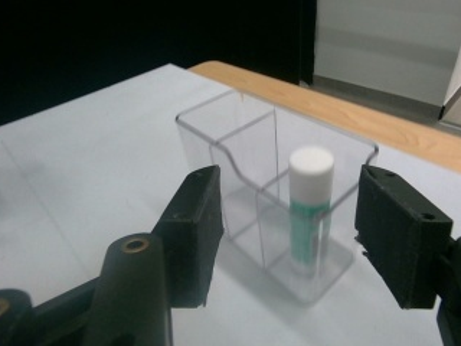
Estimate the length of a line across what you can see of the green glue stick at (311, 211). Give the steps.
Real span ≈ 7.6 cm
Edges: (311, 146), (311, 274)
Span in pixels = 274 - 146 = 128 px
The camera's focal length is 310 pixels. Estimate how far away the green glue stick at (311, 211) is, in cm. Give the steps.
Depth = focal length × real span / span in pixels = 310 × 7.6 / 128 = 18.4 cm
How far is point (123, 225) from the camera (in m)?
0.28
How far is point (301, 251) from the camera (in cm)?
17.9
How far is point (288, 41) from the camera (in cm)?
129.7
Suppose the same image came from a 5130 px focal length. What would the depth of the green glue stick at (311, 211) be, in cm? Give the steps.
Depth = focal length × real span / span in pixels = 5130 × 7.6 / 128 = 304.6 cm
